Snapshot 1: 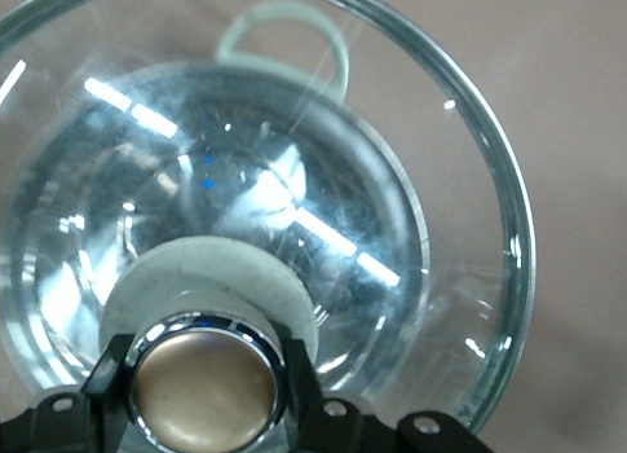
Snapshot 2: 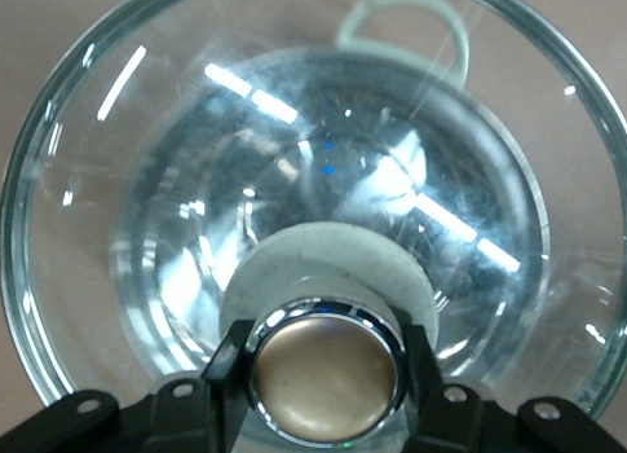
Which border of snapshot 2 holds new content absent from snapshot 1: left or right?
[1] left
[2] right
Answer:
[1]
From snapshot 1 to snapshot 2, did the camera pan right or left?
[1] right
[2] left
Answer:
[2]
